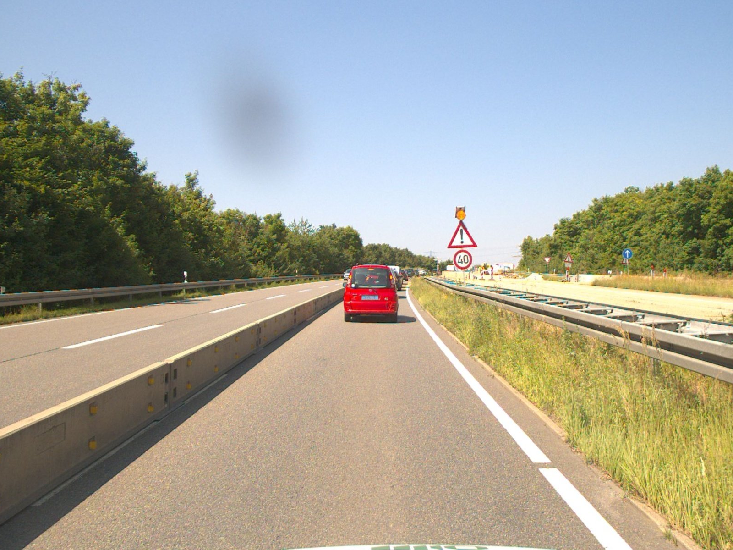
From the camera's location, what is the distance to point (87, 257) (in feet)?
104

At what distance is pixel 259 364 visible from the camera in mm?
12097

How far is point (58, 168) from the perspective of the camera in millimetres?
29676

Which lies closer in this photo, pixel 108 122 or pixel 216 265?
pixel 108 122

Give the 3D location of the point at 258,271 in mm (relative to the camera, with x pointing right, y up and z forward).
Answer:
(-10281, 321, 71062)

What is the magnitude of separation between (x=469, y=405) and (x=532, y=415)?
80 centimetres

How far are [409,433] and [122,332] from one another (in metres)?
12.6

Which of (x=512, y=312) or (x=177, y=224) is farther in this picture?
(x=177, y=224)

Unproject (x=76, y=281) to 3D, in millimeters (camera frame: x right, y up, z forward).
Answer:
(-10936, -229, 28273)

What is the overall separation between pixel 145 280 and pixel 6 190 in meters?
13.1

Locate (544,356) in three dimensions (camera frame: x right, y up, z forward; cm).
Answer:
(248, -109, 1026)

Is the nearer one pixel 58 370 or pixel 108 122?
pixel 58 370

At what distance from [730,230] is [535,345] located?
192 feet

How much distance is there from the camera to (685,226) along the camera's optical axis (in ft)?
226

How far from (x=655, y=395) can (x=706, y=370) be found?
485 mm

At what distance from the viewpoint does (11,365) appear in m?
11.8

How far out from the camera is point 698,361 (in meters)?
6.31

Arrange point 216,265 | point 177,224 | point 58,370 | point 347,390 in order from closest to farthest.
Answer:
point 347,390, point 58,370, point 177,224, point 216,265

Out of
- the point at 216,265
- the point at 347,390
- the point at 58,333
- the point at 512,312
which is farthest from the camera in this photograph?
the point at 216,265

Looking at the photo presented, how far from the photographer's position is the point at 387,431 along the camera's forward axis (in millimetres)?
7191

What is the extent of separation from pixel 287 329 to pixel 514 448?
37.8 ft

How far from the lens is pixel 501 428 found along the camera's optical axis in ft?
23.9

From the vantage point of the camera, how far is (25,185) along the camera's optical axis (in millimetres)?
25778
